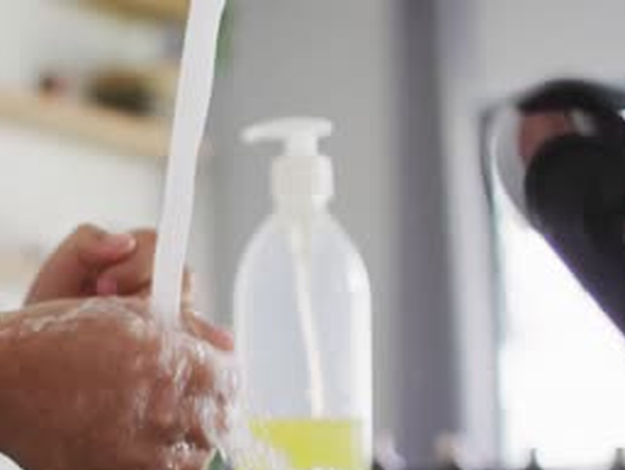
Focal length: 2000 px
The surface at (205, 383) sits 740 millimetres from the camera.
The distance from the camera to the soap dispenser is 1004 millimetres.
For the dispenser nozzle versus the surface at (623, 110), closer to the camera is the surface at (623, 110).
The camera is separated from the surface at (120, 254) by 963 millimetres.
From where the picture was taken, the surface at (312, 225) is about 996 millimetres away.
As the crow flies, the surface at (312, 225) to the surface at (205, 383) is 274 millimetres.
